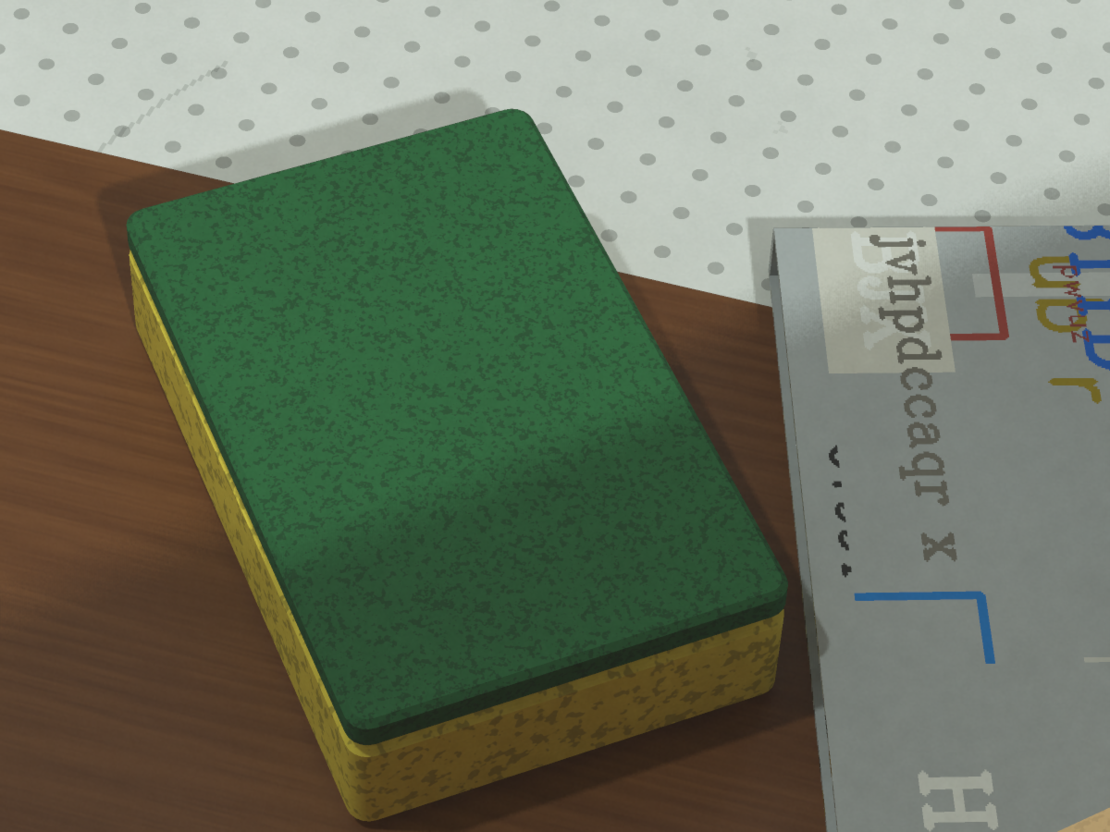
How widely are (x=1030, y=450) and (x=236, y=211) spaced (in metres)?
0.128

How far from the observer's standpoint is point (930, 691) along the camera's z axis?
51.5 centimetres

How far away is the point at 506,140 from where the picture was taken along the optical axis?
0.561 meters

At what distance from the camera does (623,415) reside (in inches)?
20.72

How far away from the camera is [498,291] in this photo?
541 millimetres

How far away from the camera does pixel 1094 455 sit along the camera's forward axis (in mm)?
544

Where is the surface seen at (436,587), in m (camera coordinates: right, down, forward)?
(-0.017, 0.024, 0.505)

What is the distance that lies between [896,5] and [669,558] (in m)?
0.152

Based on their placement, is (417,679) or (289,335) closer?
(417,679)

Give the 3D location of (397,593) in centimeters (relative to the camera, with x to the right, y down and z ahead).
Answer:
(-2.2, 2.5, 50.4)

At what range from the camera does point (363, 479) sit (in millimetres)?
517

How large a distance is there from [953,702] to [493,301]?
0.093m

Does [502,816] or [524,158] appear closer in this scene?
[502,816]

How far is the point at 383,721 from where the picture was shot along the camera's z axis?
0.491m

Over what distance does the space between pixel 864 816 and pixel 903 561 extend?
0.151 ft

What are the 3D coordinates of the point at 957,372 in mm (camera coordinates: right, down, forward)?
(63, -7, 554)

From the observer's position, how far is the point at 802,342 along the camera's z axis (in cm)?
55.7

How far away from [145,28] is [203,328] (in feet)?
0.317

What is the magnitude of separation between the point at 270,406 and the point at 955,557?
10.5 cm

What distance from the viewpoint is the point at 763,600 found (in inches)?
19.94

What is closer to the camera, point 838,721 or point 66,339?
point 838,721
